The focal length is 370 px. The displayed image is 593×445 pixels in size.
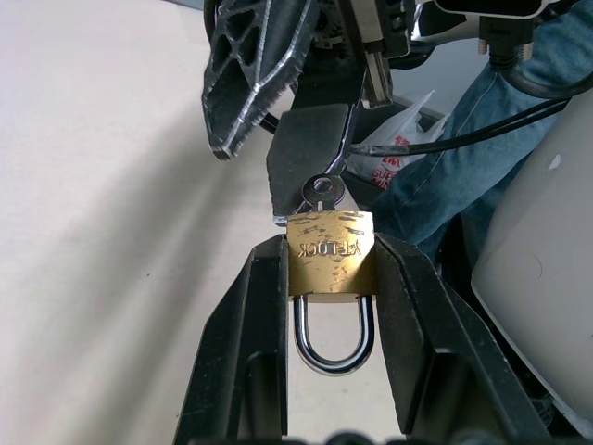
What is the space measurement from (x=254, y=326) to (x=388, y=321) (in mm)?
32

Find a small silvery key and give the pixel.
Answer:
[324, 190]

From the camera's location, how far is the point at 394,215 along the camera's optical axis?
65.9cm

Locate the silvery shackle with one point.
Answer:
[334, 338]

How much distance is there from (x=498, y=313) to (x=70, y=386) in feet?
0.909

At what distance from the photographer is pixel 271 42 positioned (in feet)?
0.304

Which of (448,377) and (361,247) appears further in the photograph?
(361,247)

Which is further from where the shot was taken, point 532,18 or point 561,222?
point 561,222

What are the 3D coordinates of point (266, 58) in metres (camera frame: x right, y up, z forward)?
(-0.008, 0.041, 0.090)

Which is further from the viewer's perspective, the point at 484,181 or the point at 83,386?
the point at 484,181

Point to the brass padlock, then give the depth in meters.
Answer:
(331, 255), 0.089 meters

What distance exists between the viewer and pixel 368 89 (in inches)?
5.96

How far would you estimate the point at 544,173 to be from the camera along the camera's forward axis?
9.66 inches

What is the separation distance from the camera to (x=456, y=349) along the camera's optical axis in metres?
0.060

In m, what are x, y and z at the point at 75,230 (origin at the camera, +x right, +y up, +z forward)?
(-0.136, -0.004, 0.222)

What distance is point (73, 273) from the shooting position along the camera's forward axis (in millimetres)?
203

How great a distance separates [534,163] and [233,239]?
0.223m

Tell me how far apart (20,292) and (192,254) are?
94 mm

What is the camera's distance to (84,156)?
10.41 inches

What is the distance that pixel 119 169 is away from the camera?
269 mm
